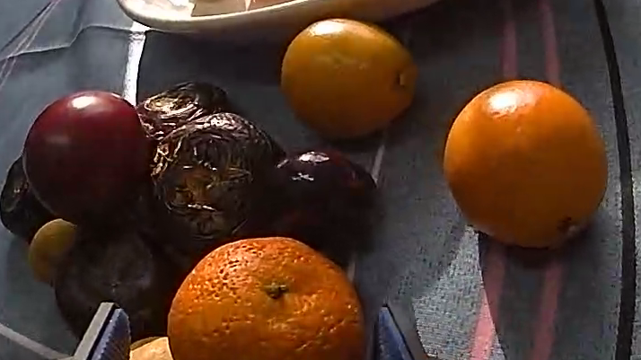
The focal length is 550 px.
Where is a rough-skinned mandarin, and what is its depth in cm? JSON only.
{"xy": [266, 332], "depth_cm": 10.6}
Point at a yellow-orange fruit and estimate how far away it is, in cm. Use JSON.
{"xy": [346, 78], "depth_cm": 15.1}
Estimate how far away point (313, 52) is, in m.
0.157
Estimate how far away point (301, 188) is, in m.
0.137
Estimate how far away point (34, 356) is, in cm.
17.9
